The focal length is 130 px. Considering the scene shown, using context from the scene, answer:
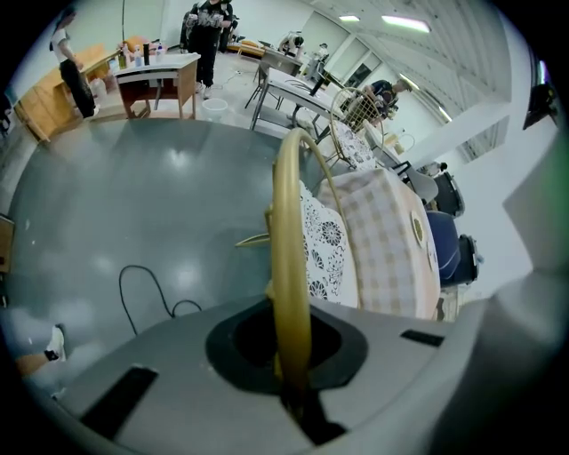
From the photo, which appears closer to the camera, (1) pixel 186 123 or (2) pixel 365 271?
(2) pixel 365 271

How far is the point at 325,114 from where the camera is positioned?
0.90 metres

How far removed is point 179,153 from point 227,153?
34.4 centimetres

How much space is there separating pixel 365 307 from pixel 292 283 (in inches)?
20.63

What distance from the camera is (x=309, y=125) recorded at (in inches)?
47.79

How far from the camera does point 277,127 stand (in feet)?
3.86

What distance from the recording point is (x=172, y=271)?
0.56 metres

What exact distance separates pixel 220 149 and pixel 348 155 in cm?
85.6

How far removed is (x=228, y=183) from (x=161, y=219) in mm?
460

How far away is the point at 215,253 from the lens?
0.67 metres

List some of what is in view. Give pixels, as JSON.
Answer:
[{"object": "cushion", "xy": [324, 252]}]

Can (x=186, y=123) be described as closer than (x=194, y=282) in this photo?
No

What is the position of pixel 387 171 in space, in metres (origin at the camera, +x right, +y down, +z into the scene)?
(0.367, -0.197, 0.378)

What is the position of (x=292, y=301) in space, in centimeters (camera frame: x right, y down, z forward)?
(0.6, 4.2, 6.9)

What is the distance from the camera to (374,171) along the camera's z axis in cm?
39.3

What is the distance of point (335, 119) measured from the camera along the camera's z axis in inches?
37.17

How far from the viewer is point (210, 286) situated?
0.61 metres

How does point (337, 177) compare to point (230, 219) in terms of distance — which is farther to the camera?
point (230, 219)
